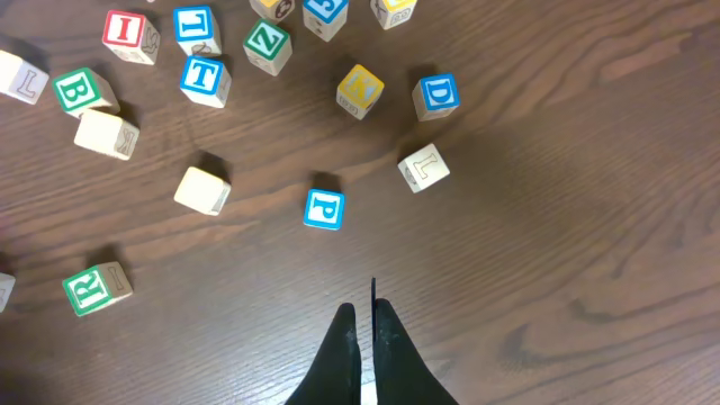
Question: How wide is the cube at column 361, row 88, so I know how far to open the claw in cm? Number only.
Answer: 3.3

Question: How far off is the cube at column 361, row 88 from whoever took this picture in cm? Number only.
Answer: 31.6

Question: is the blue block at column 323, row 208 thinner than 1.7 cm across
Answer: No

